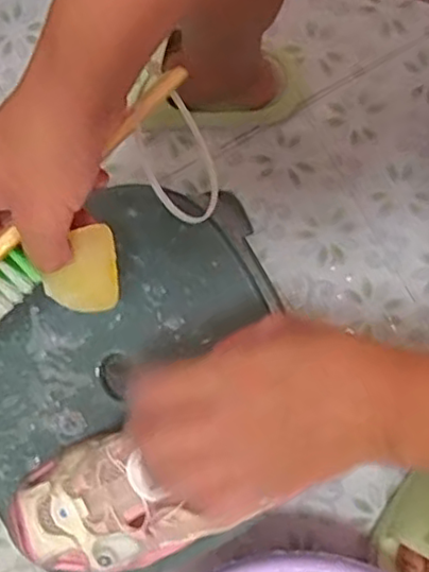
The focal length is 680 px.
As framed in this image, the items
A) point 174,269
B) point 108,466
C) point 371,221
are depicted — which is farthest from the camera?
point 371,221

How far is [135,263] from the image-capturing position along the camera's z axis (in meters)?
0.509

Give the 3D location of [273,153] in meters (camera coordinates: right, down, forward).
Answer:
(0.070, -0.158, 0.797)

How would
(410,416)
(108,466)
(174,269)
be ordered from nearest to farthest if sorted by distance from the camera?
(410,416) → (108,466) → (174,269)

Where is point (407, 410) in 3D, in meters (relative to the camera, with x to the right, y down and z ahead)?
(0.087, 0.055, 0.306)

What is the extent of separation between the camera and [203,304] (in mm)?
514

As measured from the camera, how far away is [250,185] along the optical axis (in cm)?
79.5

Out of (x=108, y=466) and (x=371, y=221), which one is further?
(x=371, y=221)

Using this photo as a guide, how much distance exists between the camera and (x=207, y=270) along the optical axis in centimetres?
51.1

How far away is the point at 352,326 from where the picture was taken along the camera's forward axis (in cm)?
77.2

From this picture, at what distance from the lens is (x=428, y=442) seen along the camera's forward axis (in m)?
0.302

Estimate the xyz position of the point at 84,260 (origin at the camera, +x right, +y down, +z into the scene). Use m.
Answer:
(-0.069, -0.014, 0.367)

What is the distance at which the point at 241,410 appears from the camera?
0.314 meters

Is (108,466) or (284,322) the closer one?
(284,322)

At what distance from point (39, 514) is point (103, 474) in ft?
0.166

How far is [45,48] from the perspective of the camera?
276mm

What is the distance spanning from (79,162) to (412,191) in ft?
1.860

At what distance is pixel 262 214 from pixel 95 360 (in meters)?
0.340

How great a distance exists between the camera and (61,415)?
51.6cm

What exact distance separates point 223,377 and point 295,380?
1.32 inches

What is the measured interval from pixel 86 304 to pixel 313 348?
129 millimetres

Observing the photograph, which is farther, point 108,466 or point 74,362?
point 74,362

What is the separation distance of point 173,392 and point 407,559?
1.691 ft
